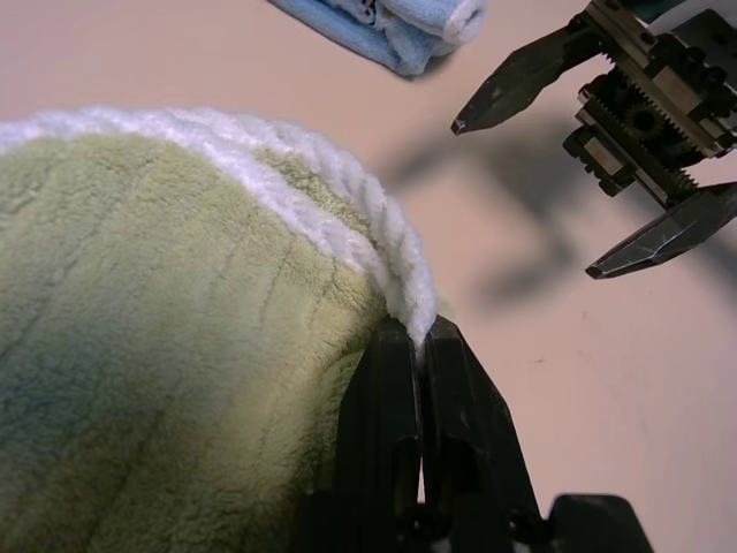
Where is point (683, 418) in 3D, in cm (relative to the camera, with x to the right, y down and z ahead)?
(14.6, 6.4, 20.9)

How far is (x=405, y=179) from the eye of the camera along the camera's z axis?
9.37 inches

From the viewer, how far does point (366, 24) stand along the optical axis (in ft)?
0.914

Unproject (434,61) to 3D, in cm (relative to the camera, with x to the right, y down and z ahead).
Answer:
(4.6, -15.0, 30.9)

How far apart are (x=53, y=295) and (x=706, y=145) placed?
0.243m

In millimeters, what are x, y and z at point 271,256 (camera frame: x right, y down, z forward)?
(-38, -9, 177)

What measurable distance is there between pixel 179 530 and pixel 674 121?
0.222m

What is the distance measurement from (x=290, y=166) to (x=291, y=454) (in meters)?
0.113

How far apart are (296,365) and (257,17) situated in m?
0.223

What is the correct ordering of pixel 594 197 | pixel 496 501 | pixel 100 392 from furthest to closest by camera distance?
pixel 594 197
pixel 100 392
pixel 496 501

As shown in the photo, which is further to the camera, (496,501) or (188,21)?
(188,21)

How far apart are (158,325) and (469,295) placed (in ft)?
0.424

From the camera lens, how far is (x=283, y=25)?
0.277 metres

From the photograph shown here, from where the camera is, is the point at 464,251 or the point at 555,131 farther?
the point at 555,131

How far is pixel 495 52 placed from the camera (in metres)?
0.342

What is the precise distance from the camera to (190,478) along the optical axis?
13.9 centimetres

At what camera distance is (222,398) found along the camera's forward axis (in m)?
0.152

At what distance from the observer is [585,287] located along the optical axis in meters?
0.234

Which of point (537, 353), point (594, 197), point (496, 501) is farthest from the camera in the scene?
point (594, 197)

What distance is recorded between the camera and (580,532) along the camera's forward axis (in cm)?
8.1

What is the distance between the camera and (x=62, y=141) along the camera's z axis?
0.179 meters

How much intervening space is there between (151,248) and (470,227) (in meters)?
0.148

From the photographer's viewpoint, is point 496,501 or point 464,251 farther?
point 464,251
